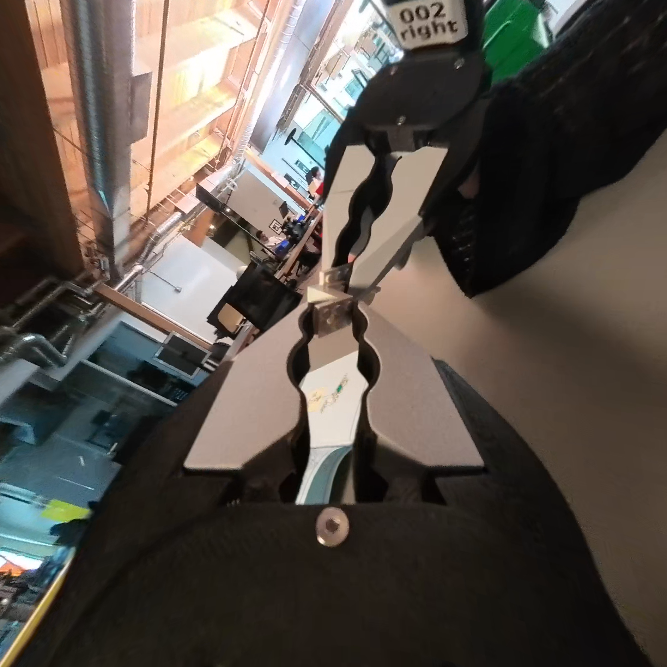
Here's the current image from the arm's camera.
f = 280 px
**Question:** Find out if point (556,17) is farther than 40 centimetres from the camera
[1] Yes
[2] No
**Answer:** [1] Yes

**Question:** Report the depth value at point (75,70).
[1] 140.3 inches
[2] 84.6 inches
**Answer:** [2] 84.6 inches

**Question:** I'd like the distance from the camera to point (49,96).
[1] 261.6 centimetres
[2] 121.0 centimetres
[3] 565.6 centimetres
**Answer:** [1] 261.6 centimetres

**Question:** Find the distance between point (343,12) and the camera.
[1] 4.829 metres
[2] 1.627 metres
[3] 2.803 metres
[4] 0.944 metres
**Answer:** [1] 4.829 metres

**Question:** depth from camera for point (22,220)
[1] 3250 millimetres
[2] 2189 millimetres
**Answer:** [1] 3250 millimetres

